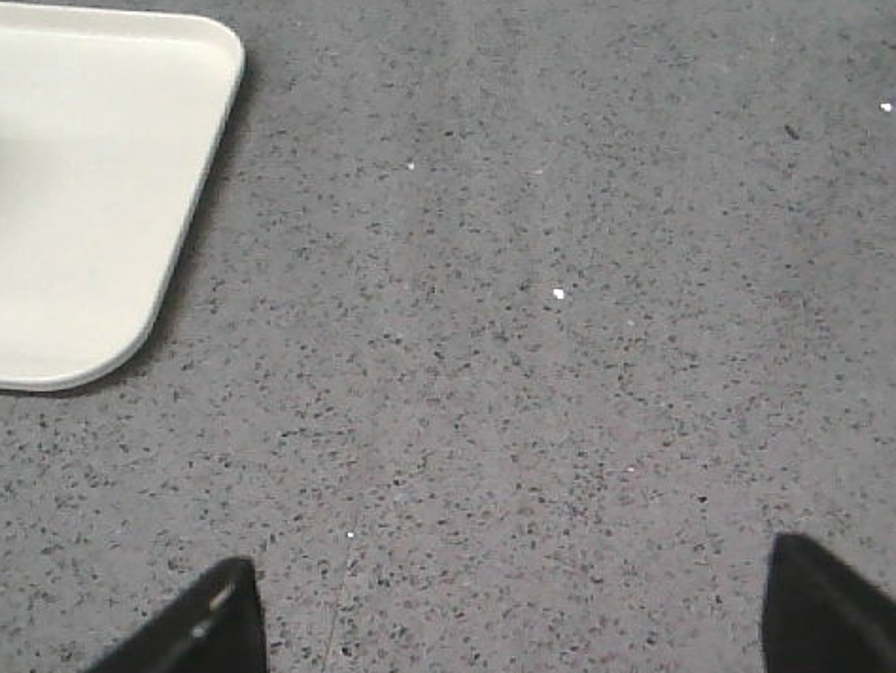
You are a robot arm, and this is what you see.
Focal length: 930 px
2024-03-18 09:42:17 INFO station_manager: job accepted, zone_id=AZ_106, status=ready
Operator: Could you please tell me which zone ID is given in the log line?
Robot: The zone ID is AZ_106.
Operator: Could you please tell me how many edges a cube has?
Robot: Twelve edges
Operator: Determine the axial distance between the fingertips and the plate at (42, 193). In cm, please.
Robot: approximately 30 cm
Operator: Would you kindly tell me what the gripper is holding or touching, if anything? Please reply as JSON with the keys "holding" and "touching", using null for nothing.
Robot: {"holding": null, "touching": null}
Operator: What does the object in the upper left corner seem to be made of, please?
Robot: Probably smooth, hard plastic
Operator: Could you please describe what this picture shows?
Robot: A cream-white tray with rounded corners is partly in view at the upper left of a grey speckled surface, with the blurry dark tips of a gripper at the bottom corners.
